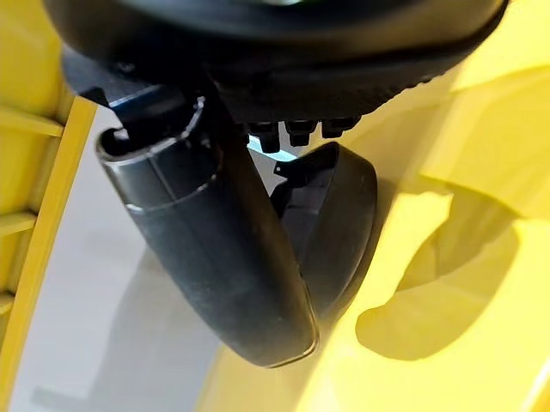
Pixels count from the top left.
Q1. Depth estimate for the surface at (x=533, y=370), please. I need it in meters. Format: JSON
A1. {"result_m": 0.083}

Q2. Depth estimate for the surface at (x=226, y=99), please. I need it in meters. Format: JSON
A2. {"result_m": 0.064}

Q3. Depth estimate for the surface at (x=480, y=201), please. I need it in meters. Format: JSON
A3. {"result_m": 0.119}

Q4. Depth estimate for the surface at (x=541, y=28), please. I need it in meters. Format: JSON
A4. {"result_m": 0.116}

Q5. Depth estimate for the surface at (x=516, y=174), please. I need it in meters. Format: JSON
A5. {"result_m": 0.109}

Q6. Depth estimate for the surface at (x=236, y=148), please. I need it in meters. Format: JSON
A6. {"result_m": 0.061}

